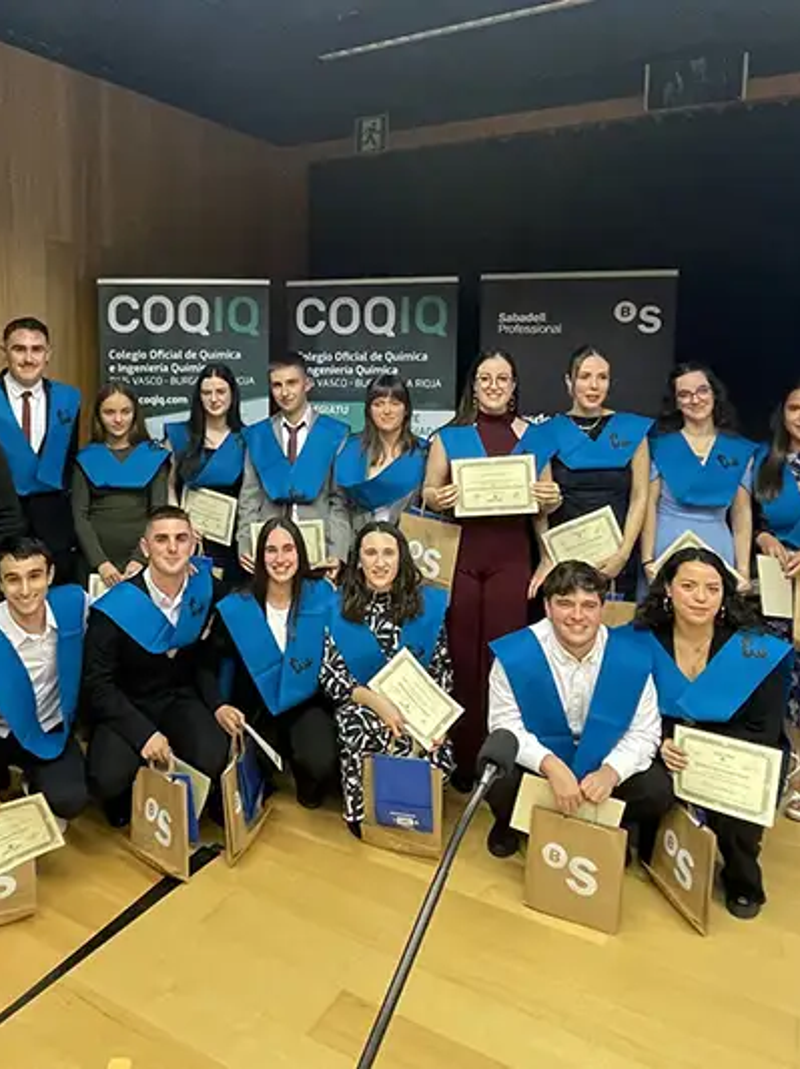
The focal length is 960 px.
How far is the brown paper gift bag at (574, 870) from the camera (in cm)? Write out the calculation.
Endpoints: (525, 854), (623, 882)
True size ≈ 26.2 cm
Apparent size = sqrt((623 - 525)^2 + (882 - 854)^2) = 102 px
Distance = focal length * true size / apparent size = 960 * 26.2 / 102 = 246.6 cm
